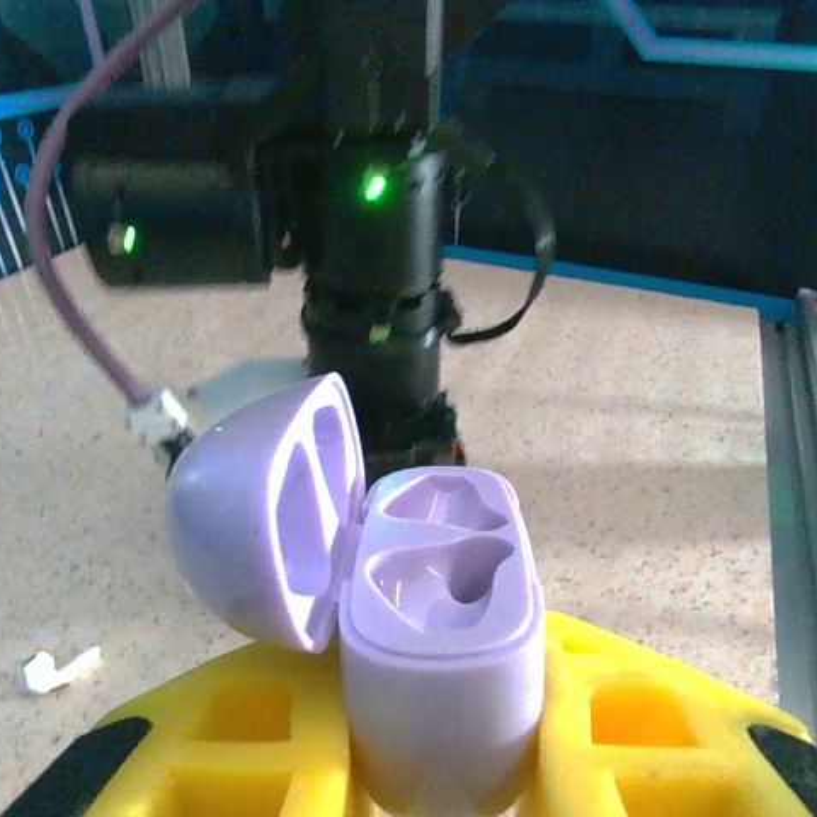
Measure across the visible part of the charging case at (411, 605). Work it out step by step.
Physical size ≈ 4.5 cm
Edge pixels: (239, 411), (533, 744)
Size in pixels = √((533 − 239)² + (744 − 411)²) = 444 px
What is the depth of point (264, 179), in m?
0.228
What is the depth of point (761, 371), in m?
0.527
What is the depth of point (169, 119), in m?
0.214
